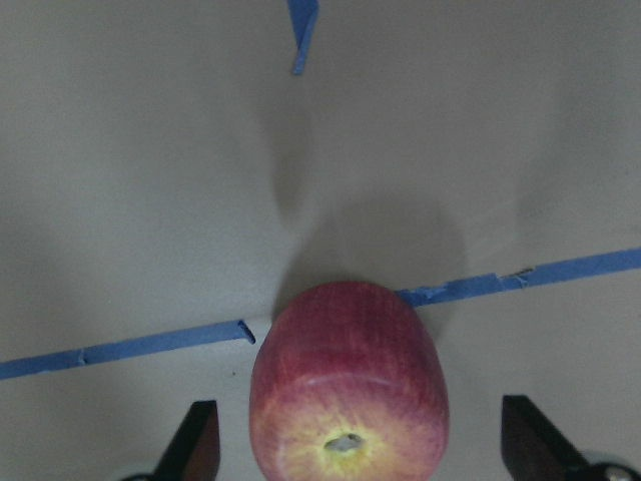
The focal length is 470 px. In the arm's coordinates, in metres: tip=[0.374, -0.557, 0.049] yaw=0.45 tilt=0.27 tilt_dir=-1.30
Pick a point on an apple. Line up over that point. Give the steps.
Apple: at (346, 385)
Where the gripper would land: (356, 408)
Offset right in the image ≈ -0.003 m
Offset up in the image ≈ 0.016 m
Image right, in the arm's axes = (cos(yaw), sin(yaw)) = (cos(0.45), sin(0.45)) = (0.900, 0.435)
Image up, in the arm's axes = (-sin(yaw), cos(yaw)) = (-0.435, 0.900)
Move = offset right × image right + offset up × image up = -0.003 × (0.900, 0.435) + 0.016 × (-0.435, 0.900) = (-0.010, 0.013) m
New position = tip + move = (0.374, -0.557) + (-0.010, 0.013) = (0.364, -0.544) m
Distance to move = √((-0.010)² + 0.013²) = 0.016 m
Lined up to begin with (within 0.02 m)? 0.016 < 0.02, so yes
